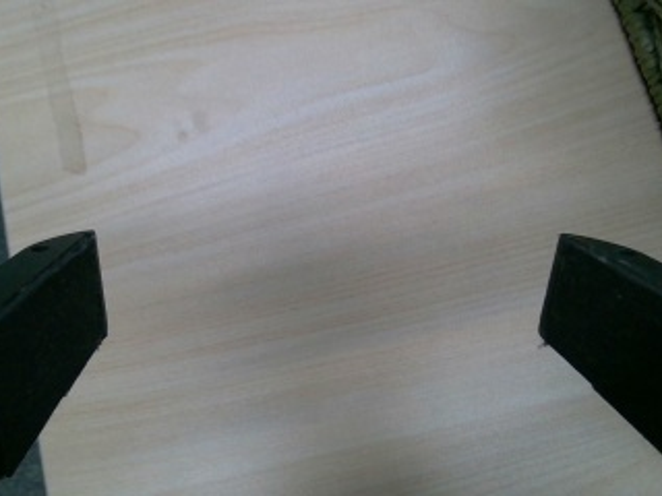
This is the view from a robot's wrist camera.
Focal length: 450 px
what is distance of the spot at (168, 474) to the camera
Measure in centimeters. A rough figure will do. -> approximately 15 centimeters
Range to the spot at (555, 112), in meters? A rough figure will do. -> approximately 0.17 meters
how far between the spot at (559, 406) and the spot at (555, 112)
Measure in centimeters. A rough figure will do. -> approximately 10 centimeters
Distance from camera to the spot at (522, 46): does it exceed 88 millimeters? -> yes
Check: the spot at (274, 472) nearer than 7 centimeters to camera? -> no
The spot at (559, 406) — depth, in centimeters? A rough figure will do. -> approximately 15 centimeters
